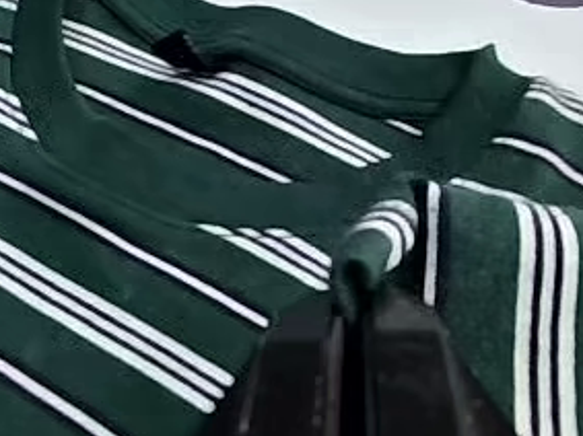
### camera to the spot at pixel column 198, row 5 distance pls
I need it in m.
About 0.21 m

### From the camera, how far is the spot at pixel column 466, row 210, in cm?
About 12 cm

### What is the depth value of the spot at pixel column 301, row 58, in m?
About 0.18 m

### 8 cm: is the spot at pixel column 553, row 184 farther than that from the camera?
Yes

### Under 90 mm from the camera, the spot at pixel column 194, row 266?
No

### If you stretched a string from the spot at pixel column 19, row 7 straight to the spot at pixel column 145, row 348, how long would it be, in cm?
About 13 cm

